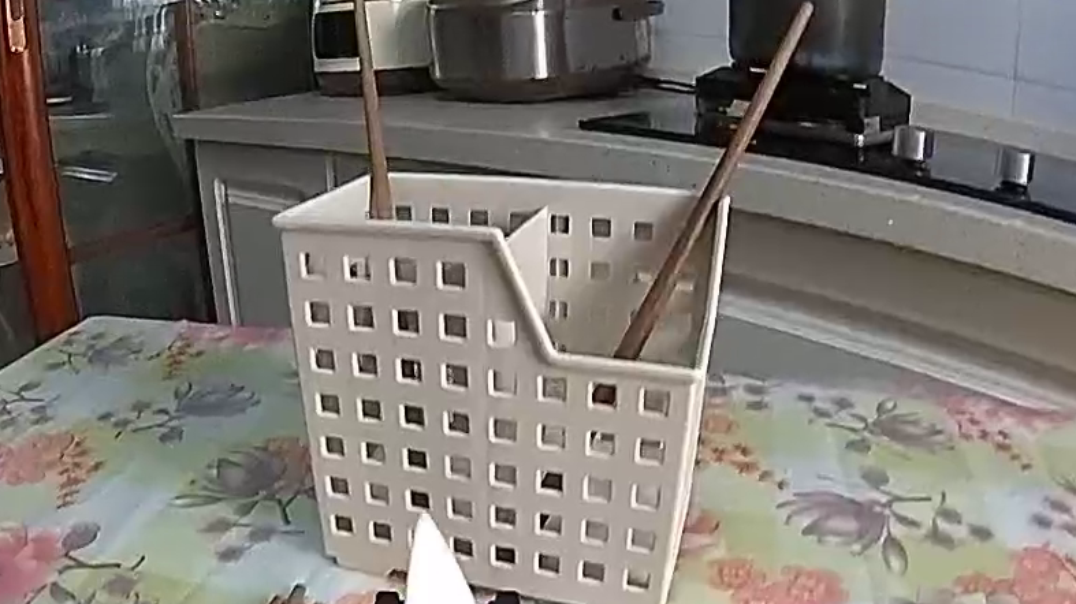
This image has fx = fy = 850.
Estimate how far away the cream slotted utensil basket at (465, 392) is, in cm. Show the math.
Physical size ≈ 14.3 cm
Edge pixels: (295, 354), (698, 413)
Apparent size = √((698 - 295)² + (413 - 354)²) = 407 px
Distance from the camera = focal length × physical size / apparent size = 850 × 14.3 / 407 = 29.9 cm
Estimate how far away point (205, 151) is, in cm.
129.9
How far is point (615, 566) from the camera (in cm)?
29.8
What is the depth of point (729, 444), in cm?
43.0
